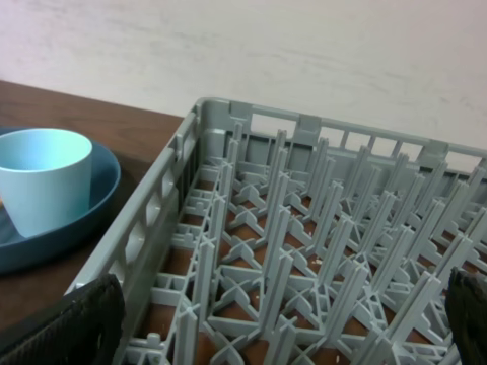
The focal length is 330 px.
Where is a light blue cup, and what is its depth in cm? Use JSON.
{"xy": [35, 158], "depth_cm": 29.2}
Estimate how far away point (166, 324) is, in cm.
25.7
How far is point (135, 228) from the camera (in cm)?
23.7
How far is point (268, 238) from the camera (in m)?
0.34
